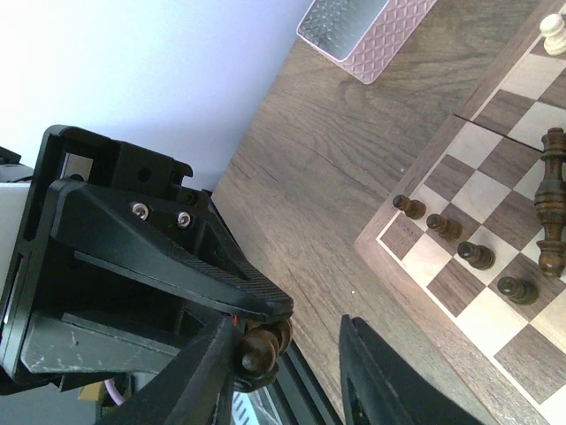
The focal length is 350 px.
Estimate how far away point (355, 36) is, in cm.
47.9
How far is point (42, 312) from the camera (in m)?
0.112
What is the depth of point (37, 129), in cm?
57.6
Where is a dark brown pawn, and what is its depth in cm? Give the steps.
Location: (480, 257)
Opposite edges: (470, 265), (480, 246)
Size in the image = √((480 - 470)² + (265 - 246)²) = 21 px
True size ≈ 1.4 cm
Distance = focal length × true size / size in the image = 350 × 1.4 / 21 = 23.3 cm
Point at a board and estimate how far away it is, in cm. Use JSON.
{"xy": [478, 176], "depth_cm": 25.1}
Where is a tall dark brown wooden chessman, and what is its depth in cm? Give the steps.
Location: (551, 194)
Opposite edges: (550, 128), (550, 275)
Size in the image = 275 - 128 = 147 px
True size ≈ 8.8 cm
Distance = focal length × true size / size in the image = 350 × 8.8 / 147 = 21.0 cm
